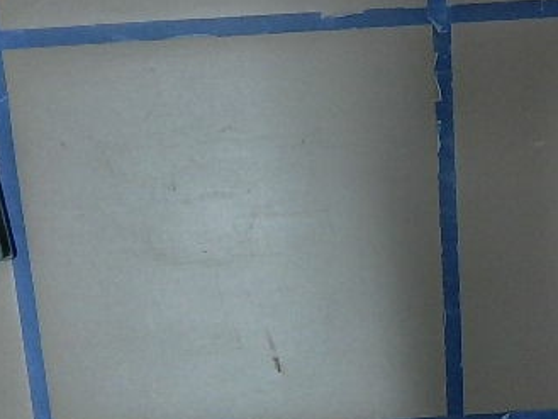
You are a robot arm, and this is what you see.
sensor-to-point at x=180, y=121 distance - 441 millimetres
sensor-to-point at x=387, y=319 distance - 457 millimetres
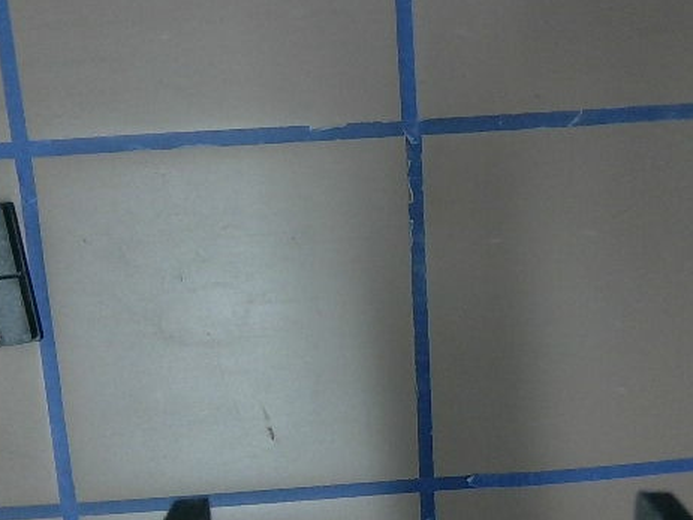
sensor-to-point at x=213, y=87 distance - 430 millimetres
sensor-to-point at x=623, y=510 distance - 482 millimetres
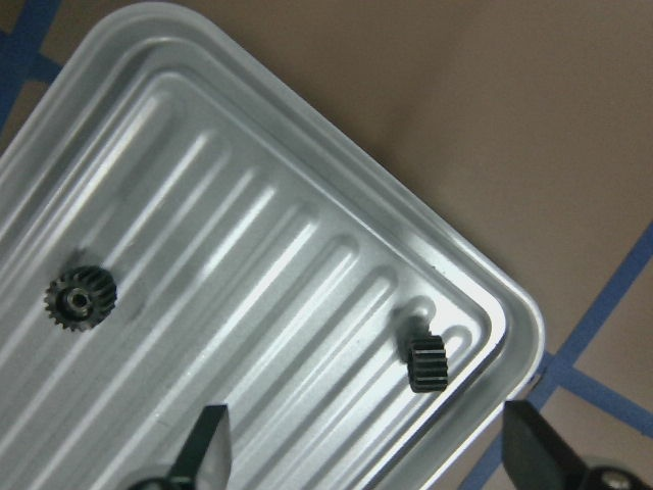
sensor-to-point at x=288, y=205 distance - 210 millimetres
sensor-to-point at x=350, y=293 distance - 221 millimetres
